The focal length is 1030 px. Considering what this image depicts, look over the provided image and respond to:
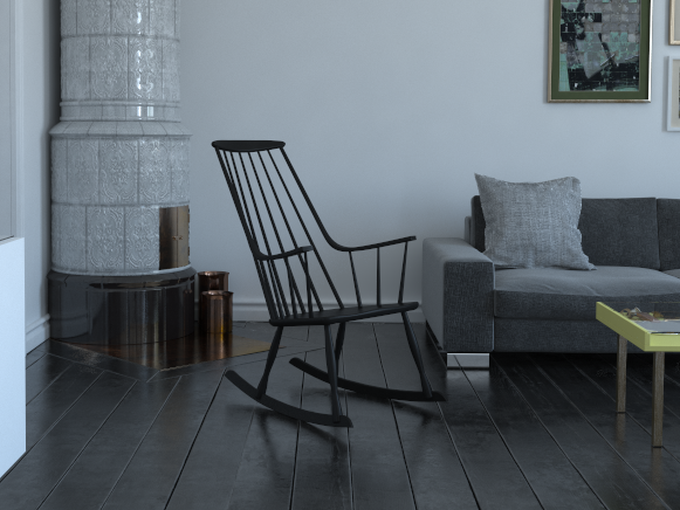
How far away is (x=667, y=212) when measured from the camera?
17.4 ft

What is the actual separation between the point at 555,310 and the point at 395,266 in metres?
1.34

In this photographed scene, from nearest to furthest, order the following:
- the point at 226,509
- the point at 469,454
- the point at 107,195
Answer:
the point at 226,509 → the point at 469,454 → the point at 107,195

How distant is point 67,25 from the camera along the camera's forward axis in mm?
5014

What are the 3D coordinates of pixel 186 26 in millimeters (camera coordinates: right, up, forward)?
(-835, 1247, 5534)

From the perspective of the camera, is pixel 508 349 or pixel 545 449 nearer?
pixel 545 449

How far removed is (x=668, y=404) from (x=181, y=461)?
1926mm

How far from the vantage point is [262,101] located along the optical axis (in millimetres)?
5585

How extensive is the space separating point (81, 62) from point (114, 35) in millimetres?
213

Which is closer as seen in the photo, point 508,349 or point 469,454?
point 469,454

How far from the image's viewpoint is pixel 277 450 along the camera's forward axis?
339cm

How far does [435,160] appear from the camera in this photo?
18.5ft

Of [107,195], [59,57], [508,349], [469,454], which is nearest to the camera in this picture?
[469,454]

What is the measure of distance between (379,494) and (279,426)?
2.47 ft

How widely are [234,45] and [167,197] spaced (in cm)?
101

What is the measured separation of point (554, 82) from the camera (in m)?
5.58

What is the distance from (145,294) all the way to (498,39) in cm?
233

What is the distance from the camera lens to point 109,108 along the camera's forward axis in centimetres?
496

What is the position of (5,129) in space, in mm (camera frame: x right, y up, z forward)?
(-1488, 559, 4526)

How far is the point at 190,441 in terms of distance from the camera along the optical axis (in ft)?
11.4

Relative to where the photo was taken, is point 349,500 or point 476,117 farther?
point 476,117

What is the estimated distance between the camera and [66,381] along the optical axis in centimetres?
428

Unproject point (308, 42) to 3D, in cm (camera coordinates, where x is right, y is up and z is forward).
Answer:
(-17, 116, 555)
